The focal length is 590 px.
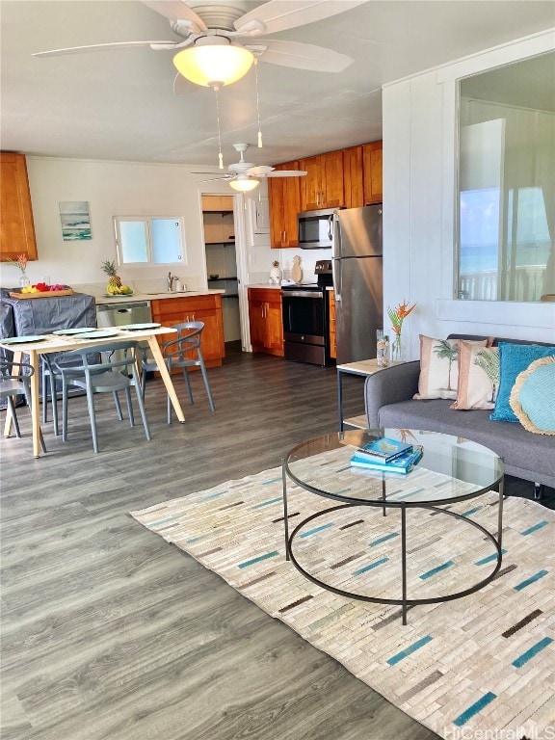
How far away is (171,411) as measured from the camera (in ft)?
15.8

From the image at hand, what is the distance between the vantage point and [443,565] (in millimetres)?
2367

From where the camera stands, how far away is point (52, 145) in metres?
5.58

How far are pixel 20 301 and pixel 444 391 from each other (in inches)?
163

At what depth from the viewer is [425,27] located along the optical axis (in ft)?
9.95

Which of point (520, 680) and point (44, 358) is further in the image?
point (44, 358)

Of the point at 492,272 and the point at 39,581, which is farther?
the point at 492,272

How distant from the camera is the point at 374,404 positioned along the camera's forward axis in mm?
3480

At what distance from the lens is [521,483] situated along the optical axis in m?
3.18

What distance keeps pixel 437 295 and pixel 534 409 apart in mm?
1400

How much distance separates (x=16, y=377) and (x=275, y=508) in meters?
2.40

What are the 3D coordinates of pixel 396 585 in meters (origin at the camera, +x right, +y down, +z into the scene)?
(0.46, 0.83, 2.25)

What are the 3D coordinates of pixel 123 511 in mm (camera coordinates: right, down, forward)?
(-813, 747, 3102)

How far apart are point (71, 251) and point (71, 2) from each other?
13.9 feet

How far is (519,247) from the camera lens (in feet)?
12.0

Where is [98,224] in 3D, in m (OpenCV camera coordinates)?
(-2.03, -1.65, 6.64)

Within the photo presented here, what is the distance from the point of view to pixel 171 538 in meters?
2.75

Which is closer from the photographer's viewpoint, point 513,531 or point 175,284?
point 513,531

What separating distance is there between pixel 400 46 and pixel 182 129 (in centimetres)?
237

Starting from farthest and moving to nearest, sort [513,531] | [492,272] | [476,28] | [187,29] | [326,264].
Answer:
[326,264], [492,272], [476,28], [513,531], [187,29]

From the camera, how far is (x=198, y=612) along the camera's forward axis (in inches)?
85.6

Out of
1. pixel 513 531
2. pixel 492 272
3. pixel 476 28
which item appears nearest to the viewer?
pixel 513 531

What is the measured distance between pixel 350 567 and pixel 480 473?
0.64 m
